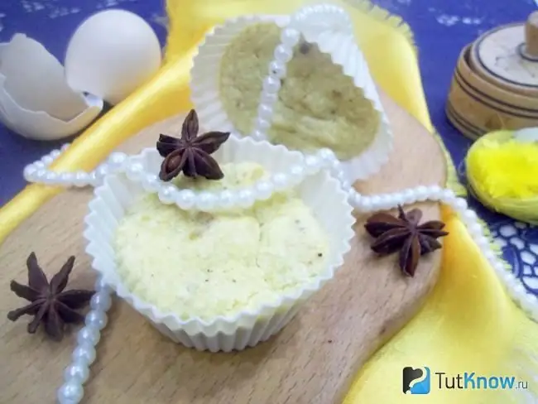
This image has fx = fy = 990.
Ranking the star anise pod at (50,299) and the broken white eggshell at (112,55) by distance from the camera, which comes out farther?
broken white eggshell
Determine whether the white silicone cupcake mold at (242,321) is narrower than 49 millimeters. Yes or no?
no
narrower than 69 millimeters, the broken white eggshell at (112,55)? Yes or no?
yes
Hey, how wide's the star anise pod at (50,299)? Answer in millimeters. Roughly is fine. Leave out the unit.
24
